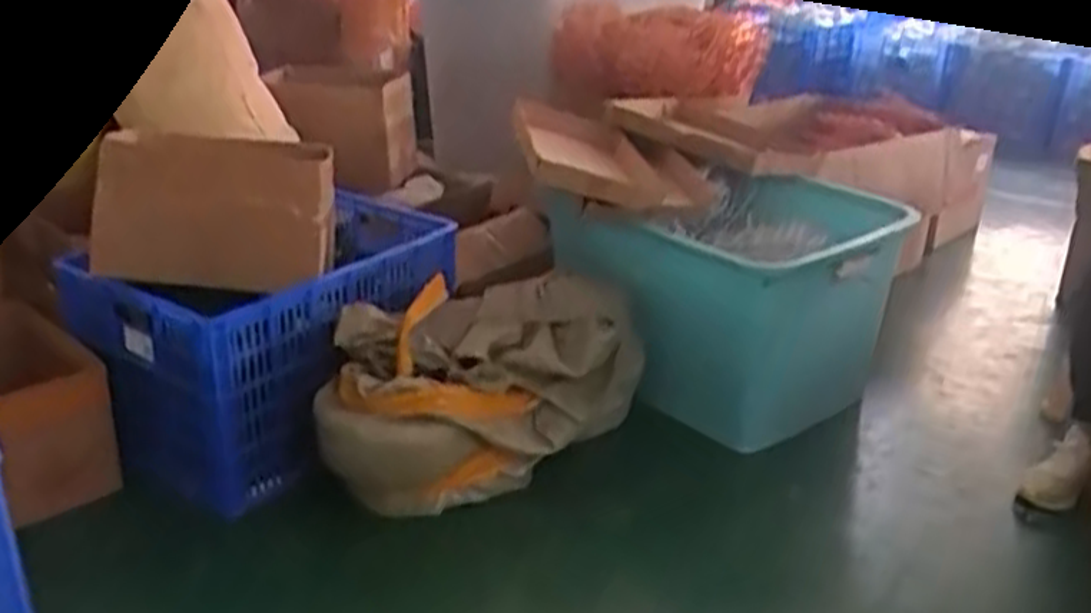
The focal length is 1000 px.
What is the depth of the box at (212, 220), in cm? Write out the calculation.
Opposite edges: (93, 203), (334, 220)
Real size ≈ 43.3 cm
Size in pixels = sqrt((334 - 93)^2 + (220 - 203)^2) = 242 px
Depth = focal length * real size / size in pixels = 1000 * 43.3 / 242 = 178.9 cm
